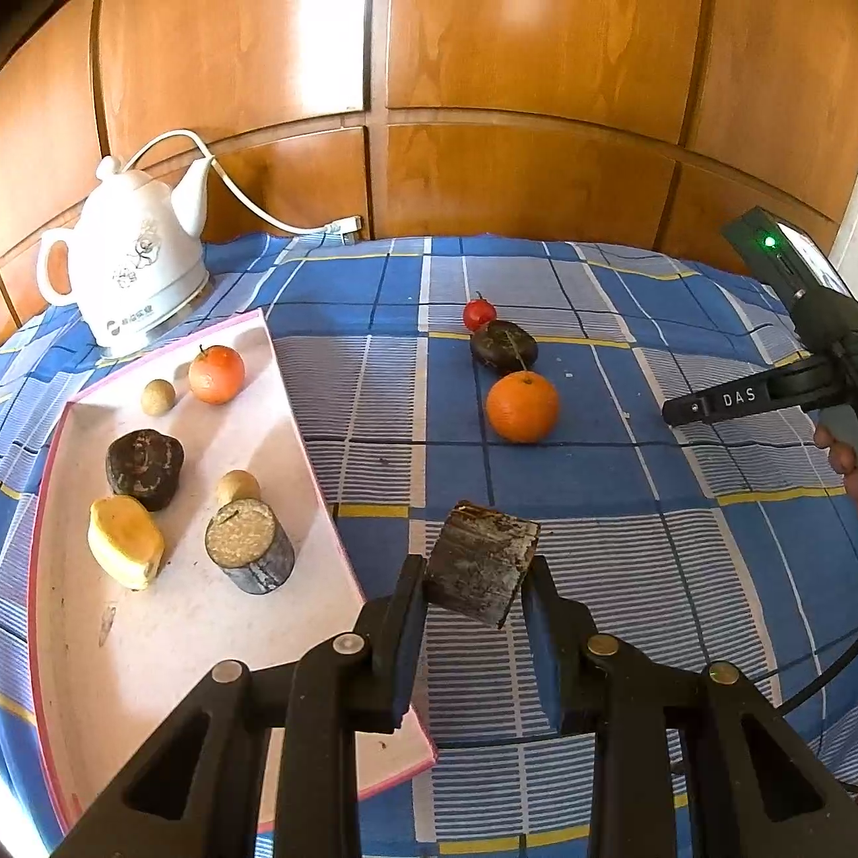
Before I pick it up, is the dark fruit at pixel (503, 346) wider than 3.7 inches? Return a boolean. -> false
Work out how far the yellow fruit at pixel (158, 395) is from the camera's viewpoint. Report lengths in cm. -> 21.1
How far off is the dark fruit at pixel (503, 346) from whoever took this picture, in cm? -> 25.9
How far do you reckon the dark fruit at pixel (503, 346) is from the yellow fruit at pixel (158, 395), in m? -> 0.239
